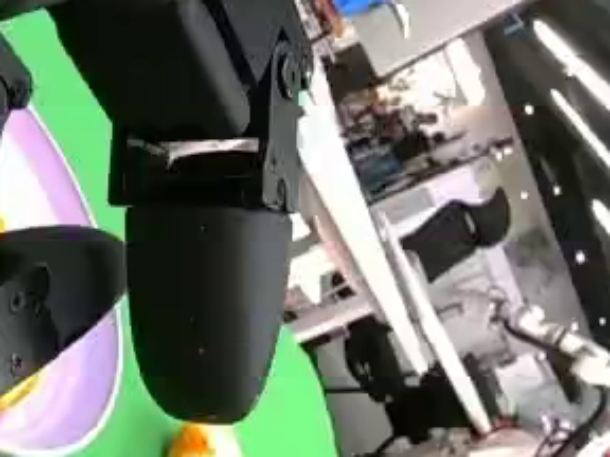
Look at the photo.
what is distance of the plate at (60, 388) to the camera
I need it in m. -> It's 0.34 meters away.
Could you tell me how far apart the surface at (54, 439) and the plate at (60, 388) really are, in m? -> About 0.04 meters apart.
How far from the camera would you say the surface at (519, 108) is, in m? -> It's roughly 5.69 meters from the lens.
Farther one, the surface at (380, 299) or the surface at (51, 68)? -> The surface at (380, 299) is deeper.
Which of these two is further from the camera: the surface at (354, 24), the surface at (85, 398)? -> The surface at (354, 24) is farther.
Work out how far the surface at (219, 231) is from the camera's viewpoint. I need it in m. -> The surface at (219, 231) sits about 0.13 meters away.
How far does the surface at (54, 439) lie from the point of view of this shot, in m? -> Somewhere near 0.30 meters.
